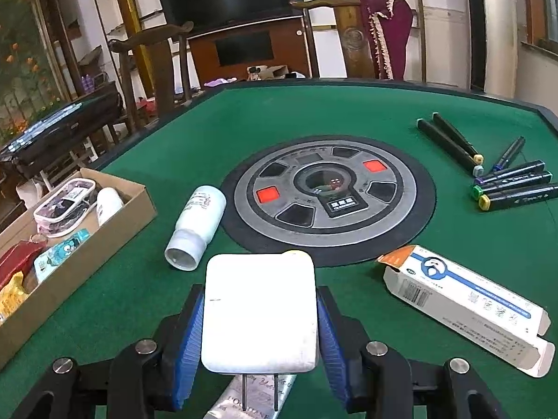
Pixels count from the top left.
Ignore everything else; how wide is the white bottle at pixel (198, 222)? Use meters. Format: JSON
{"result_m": 0.033}

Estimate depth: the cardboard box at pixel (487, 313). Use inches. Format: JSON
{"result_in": 4.9}

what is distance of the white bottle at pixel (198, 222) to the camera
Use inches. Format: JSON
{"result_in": 9.3}

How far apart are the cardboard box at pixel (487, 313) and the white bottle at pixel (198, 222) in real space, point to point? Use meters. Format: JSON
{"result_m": 0.224}

